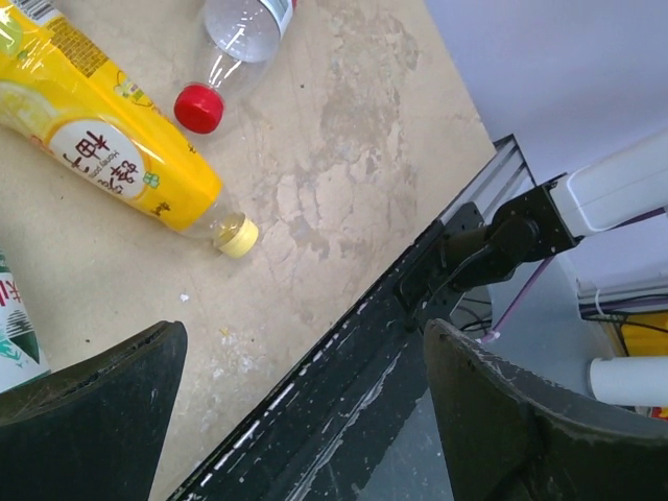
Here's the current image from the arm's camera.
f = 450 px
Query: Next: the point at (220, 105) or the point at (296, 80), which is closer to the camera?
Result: point at (220, 105)
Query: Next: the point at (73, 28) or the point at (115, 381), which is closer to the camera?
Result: point at (115, 381)
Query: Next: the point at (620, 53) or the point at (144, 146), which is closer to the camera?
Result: point at (144, 146)
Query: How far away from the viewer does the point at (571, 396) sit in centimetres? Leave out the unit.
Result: 8.6
